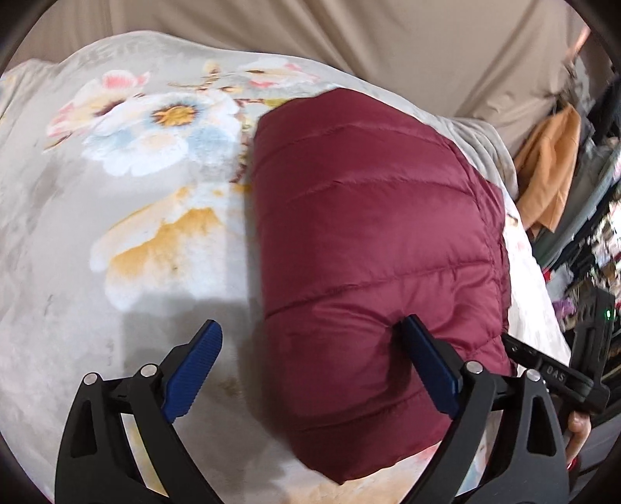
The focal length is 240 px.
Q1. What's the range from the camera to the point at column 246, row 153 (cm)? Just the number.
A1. 25.6

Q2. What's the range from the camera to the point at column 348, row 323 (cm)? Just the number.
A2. 10.9

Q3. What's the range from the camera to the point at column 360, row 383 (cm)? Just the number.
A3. 9.9

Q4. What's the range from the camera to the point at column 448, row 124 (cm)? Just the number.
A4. 53.0

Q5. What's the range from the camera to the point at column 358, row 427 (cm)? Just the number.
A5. 9.0

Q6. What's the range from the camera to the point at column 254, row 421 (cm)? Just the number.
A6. 12.6

